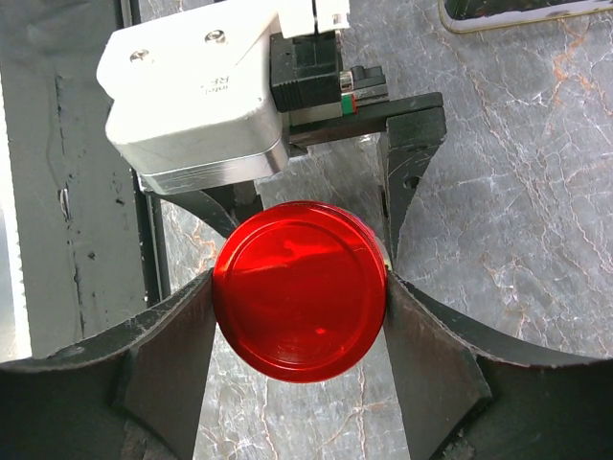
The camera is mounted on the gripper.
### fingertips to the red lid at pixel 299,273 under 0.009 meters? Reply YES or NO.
NO

